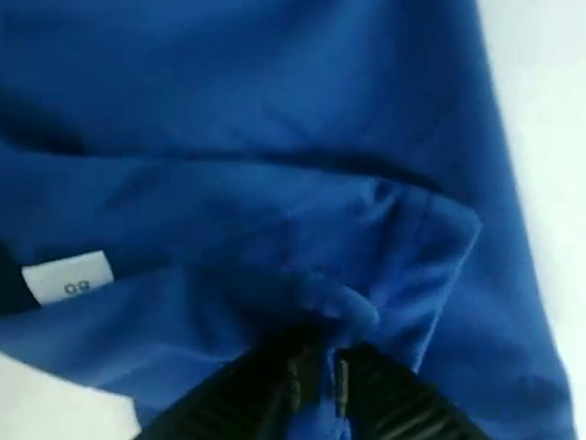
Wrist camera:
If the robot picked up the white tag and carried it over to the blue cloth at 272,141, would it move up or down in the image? Up
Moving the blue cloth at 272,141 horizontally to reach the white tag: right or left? Left
